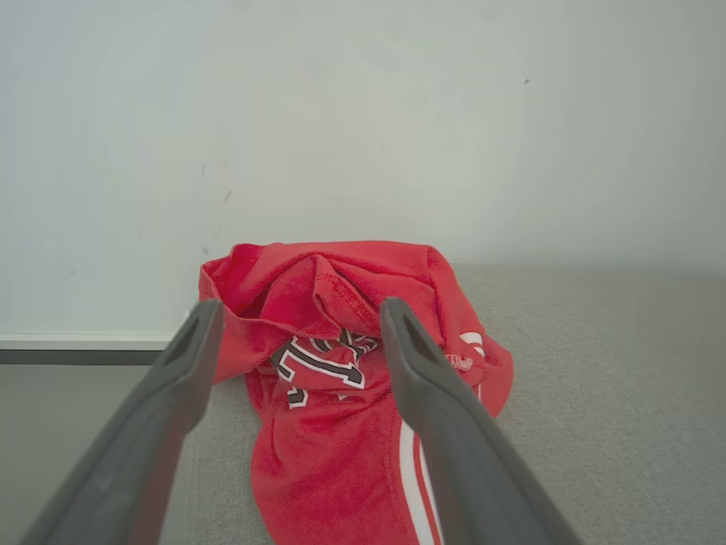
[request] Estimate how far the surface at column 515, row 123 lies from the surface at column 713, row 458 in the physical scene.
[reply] 429 mm
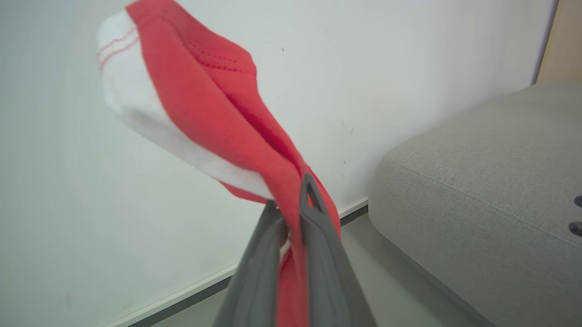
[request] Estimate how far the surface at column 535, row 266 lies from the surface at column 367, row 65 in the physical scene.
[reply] 542 mm
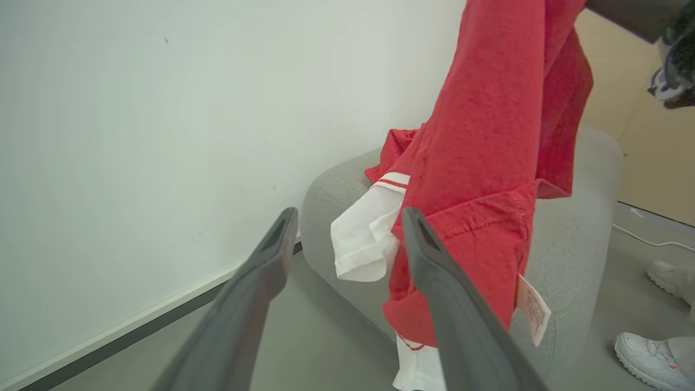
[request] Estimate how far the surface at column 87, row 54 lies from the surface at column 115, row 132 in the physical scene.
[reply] 119 mm
